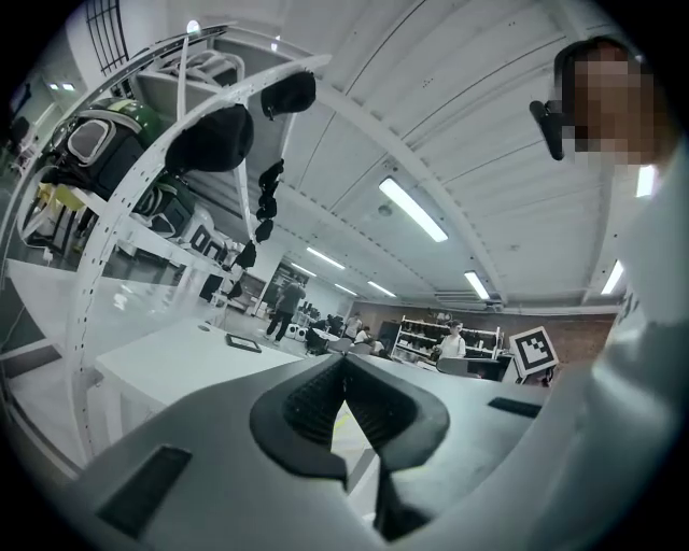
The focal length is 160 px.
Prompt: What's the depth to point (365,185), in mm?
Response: That's 2200 millimeters.

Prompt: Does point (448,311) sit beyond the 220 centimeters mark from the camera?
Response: yes

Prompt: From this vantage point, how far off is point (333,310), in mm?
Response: The camera is 5419 millimeters from point (333,310).

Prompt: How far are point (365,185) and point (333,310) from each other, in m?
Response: Best guess: 4.134 meters.

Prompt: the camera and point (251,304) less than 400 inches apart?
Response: yes

